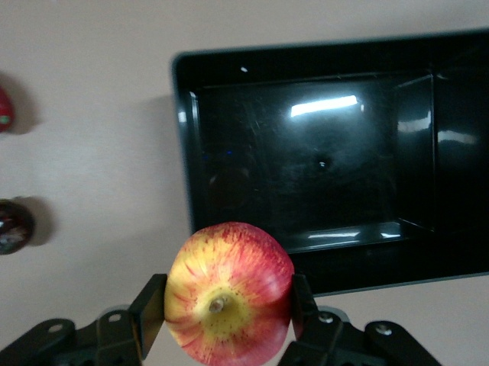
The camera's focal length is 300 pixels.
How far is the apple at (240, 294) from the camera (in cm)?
14.5
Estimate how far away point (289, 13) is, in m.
0.35
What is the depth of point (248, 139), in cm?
36.8
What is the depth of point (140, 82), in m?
0.35
